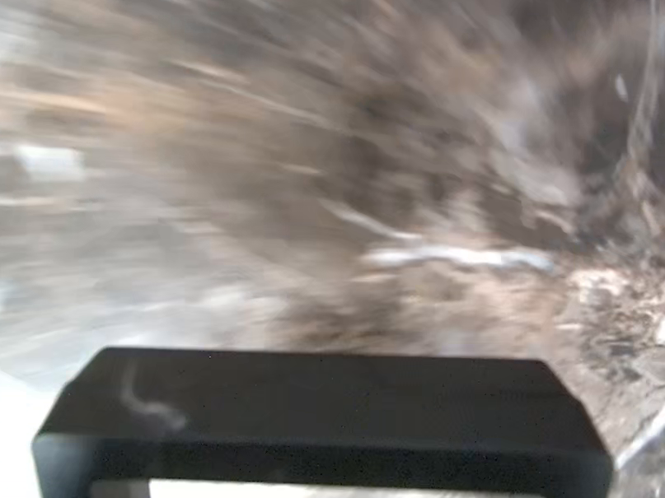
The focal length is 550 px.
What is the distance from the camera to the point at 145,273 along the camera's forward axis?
143mm

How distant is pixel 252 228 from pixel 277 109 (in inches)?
1.12

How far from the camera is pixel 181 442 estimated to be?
63 millimetres

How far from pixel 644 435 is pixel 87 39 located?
0.582 feet

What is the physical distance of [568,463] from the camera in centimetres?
6.4

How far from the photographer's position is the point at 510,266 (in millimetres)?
148

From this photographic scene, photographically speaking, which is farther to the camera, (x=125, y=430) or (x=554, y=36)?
(x=554, y=36)

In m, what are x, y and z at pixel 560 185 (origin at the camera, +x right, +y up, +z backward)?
(0.058, 0.015, -0.144)

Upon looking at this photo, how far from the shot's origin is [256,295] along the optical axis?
0.479 feet

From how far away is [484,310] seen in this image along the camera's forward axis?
15.0 cm

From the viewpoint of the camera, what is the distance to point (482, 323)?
151 millimetres

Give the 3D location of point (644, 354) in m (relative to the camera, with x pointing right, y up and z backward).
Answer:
(0.085, -0.027, -0.155)

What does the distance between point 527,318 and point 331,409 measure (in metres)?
0.099

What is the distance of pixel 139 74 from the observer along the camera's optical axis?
13.3 centimetres

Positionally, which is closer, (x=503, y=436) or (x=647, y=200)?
(x=503, y=436)

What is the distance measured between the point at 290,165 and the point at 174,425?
8.5 centimetres

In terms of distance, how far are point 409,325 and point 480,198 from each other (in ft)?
0.118

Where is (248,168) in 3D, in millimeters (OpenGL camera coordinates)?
(-22, 19, -139)

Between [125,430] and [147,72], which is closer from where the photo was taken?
[125,430]

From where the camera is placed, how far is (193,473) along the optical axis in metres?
0.064

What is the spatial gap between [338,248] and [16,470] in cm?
10.9
